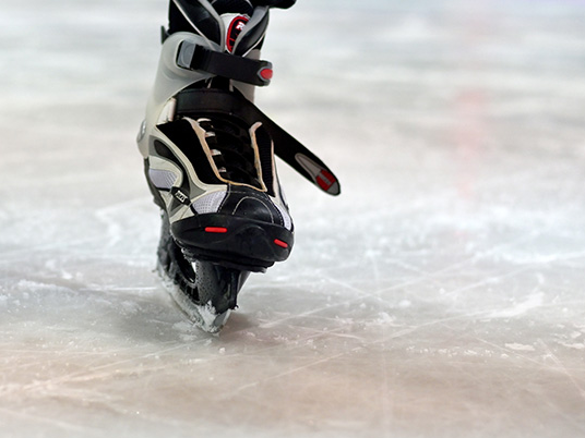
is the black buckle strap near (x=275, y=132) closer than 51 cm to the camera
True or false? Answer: false
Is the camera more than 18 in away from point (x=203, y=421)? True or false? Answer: true
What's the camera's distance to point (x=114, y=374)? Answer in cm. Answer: Approximately 108.4 cm.
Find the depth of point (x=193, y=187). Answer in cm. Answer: About 119.2 cm from the camera.
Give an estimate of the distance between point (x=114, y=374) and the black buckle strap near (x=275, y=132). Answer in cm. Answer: Best guess: 30.2 cm.
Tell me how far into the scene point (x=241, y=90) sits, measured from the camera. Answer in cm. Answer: 126.9 cm, roughly.
